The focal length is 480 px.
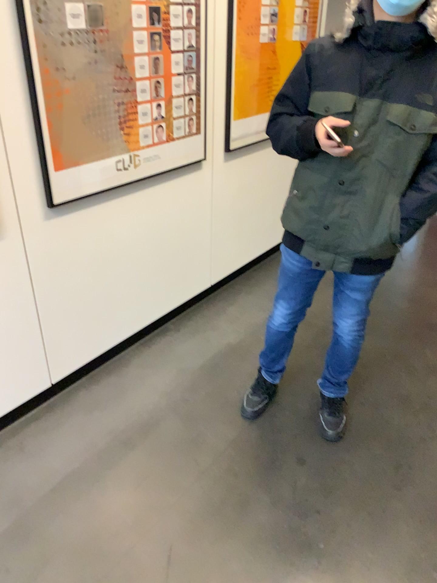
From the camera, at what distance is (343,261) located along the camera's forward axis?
1.56m

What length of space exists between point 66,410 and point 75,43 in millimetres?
1427

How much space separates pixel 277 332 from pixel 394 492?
0.70 m

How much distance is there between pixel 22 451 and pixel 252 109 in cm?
202

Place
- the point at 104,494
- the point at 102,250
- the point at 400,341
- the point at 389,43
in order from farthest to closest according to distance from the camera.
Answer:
the point at 400,341 > the point at 102,250 > the point at 104,494 > the point at 389,43

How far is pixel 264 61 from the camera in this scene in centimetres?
260

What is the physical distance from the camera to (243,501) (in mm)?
1688

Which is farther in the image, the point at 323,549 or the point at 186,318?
the point at 186,318

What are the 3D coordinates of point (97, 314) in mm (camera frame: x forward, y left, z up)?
(2174, 539, -131)

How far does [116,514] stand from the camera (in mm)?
1633

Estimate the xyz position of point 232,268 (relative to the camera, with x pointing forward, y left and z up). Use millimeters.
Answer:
(3010, -91, 102)

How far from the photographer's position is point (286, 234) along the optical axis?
1.65 metres

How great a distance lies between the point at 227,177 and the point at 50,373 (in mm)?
1384

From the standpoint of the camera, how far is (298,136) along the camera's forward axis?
1455 mm

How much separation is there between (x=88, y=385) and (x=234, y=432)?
0.71 m

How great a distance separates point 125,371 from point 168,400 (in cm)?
30

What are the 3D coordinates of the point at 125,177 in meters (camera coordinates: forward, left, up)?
(2.03, 0.39, 0.45)

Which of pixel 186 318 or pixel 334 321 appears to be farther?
pixel 186 318

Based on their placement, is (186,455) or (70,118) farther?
(186,455)

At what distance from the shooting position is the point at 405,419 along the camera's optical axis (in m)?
2.06

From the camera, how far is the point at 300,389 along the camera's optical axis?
2197mm

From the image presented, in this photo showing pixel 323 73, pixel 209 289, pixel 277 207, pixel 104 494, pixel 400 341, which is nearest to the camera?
pixel 323 73

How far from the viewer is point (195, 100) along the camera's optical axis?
225 centimetres
